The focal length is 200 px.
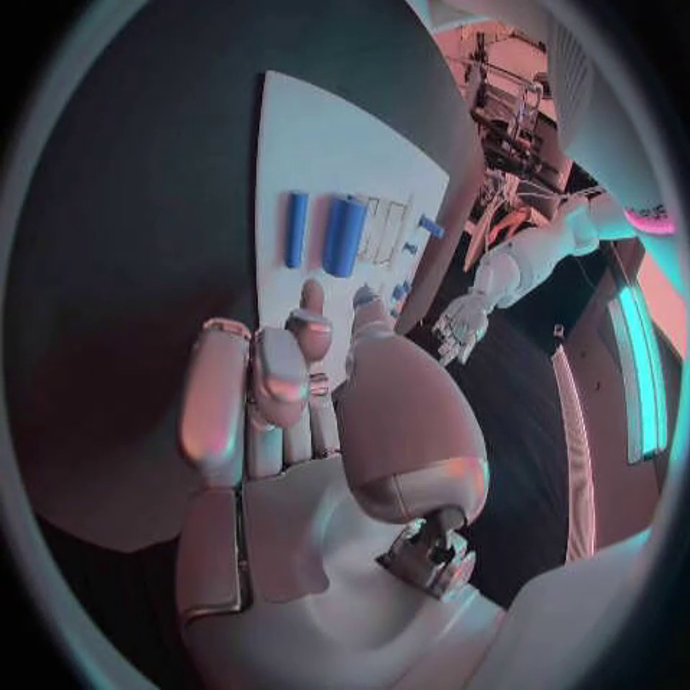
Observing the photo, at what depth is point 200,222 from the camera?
94 millimetres

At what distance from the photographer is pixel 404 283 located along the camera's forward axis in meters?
0.392

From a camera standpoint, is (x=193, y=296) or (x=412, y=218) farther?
(x=412, y=218)

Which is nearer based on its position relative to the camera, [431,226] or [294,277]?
[294,277]

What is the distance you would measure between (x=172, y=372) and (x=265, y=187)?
140 millimetres

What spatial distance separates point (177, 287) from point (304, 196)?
0.104 metres

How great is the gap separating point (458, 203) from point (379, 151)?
430 millimetres

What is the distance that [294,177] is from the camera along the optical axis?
12.4cm

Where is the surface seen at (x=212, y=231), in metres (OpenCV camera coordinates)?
(-0.088, -0.061, 0.102)

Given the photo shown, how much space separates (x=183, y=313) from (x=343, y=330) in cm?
22.1

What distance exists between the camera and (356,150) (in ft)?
0.481

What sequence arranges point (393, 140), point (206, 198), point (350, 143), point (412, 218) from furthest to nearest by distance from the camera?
point (412, 218)
point (393, 140)
point (350, 143)
point (206, 198)

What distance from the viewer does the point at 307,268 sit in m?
0.185

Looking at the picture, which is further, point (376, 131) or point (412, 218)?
point (412, 218)

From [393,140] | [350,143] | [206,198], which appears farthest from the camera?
[393,140]

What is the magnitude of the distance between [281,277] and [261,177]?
0.074m

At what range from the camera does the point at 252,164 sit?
0.098m

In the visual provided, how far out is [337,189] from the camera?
0.159 m

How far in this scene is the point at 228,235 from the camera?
0.113 m

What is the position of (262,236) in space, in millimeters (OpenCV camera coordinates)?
(-63, -66, 132)

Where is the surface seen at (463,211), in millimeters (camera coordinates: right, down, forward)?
(387, -349, 510)

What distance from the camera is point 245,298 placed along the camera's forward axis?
152 millimetres

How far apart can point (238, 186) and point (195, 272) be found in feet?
0.182
